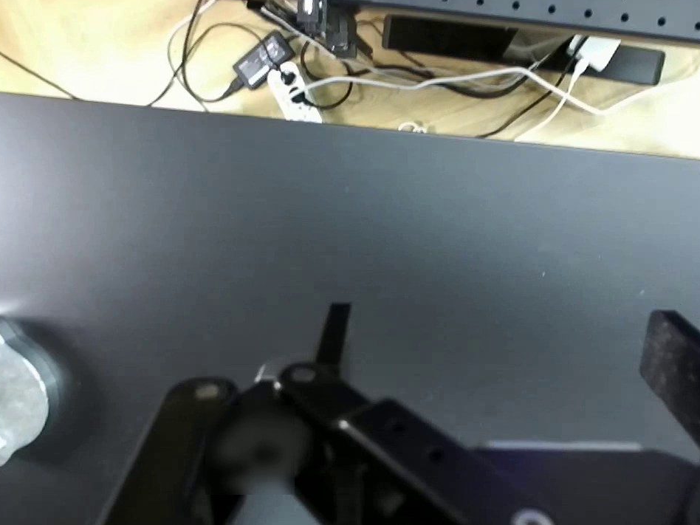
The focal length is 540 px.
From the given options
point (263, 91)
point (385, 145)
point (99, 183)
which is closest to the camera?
point (385, 145)

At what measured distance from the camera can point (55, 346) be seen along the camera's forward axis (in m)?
0.697

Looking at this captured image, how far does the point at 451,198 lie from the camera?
568 millimetres

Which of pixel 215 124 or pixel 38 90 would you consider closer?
pixel 215 124

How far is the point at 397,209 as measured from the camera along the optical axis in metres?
0.581

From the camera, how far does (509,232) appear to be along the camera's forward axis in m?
0.564

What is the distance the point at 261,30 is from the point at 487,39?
0.550 m

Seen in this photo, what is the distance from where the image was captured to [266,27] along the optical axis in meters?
1.351

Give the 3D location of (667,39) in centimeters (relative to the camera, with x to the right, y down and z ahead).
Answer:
(28.5, -20.1, 46.5)

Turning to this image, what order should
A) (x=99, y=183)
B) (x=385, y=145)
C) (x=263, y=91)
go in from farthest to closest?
(x=263, y=91) → (x=99, y=183) → (x=385, y=145)

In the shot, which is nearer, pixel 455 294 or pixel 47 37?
pixel 455 294

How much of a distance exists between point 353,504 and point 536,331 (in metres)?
0.524

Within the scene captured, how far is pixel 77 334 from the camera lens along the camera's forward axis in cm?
68.7

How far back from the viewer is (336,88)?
137.2 cm

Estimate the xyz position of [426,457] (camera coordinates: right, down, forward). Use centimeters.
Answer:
(1.2, 3.1, 8.4)

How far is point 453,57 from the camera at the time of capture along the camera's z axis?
1257 mm

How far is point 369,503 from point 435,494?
0.030 meters

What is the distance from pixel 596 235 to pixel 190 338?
1.554 ft

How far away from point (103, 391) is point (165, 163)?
0.980 ft

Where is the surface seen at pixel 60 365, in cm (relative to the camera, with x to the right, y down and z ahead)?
(-35.3, 12.8, 70.1)

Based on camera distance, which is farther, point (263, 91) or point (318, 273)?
point (263, 91)

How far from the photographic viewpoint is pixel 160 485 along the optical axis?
0.086m

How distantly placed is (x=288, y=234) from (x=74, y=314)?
28.6 cm
